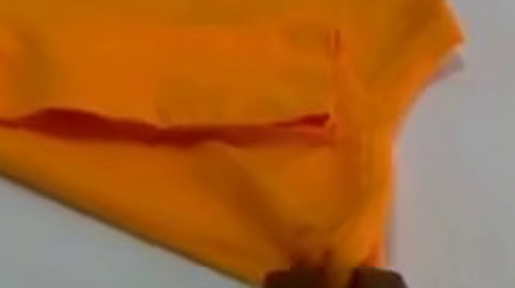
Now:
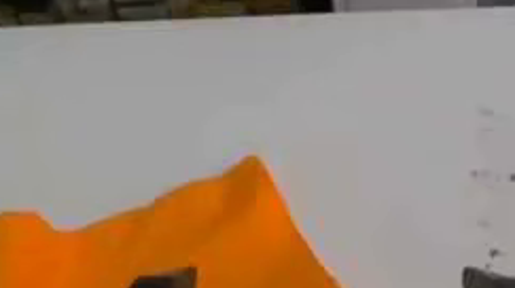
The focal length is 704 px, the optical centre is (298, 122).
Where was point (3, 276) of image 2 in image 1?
out of view
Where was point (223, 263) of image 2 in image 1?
out of view
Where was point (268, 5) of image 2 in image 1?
out of view
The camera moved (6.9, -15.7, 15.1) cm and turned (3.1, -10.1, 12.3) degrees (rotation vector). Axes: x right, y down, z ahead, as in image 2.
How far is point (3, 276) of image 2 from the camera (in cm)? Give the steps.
Match in image 1: out of view, so can't triangulate
Estimated depth ≈ 30.1 cm
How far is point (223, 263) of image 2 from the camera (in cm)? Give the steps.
Match in image 1: out of view, so can't triangulate
Estimated depth ≈ 29.1 cm
